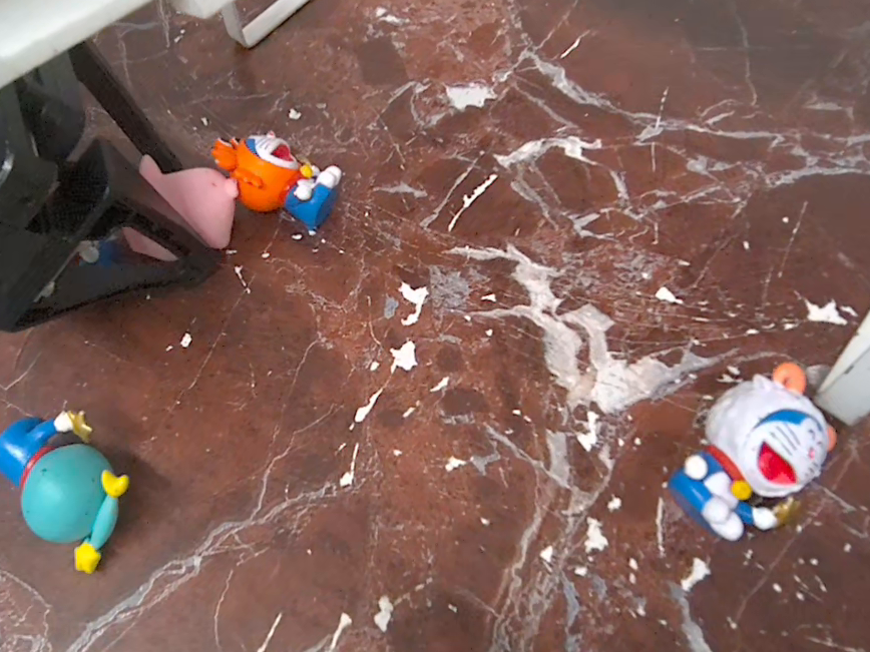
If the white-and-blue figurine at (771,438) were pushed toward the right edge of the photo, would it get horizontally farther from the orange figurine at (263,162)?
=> Yes
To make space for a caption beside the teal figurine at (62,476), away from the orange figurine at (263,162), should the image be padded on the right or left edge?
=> Left
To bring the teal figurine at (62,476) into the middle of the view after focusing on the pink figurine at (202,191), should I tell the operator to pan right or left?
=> Left
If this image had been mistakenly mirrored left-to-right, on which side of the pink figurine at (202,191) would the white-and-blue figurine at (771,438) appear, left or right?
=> Left
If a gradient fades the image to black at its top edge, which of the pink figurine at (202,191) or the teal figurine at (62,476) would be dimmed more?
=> The pink figurine
